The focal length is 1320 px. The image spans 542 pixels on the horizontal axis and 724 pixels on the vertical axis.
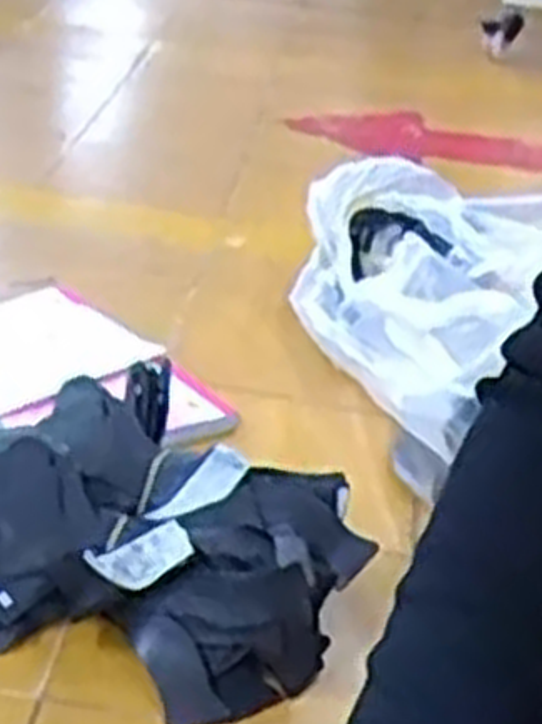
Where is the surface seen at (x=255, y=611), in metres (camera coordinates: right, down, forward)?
(-0.008, 0.133, 0.694)

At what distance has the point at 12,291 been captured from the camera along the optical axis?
1.121 meters

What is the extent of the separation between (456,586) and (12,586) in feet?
1.243

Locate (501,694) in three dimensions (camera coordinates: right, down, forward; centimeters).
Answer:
(6.4, 9.3, 36.5)

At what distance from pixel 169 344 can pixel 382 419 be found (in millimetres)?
186

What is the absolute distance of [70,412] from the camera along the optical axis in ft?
2.568

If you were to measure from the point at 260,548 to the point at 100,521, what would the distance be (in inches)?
3.69

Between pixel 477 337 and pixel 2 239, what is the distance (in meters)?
0.538

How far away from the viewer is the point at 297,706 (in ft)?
2.249

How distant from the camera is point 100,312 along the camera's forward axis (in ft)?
3.608

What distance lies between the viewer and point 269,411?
99.6 centimetres

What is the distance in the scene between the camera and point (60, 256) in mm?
1231

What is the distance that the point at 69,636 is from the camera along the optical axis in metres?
0.704

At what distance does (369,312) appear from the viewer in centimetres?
100.9

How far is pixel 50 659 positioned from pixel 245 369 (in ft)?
1.331

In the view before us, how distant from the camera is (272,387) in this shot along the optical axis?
1.031 meters

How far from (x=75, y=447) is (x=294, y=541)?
140 millimetres

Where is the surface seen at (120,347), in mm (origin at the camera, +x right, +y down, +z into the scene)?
(-119, -11, 1050)
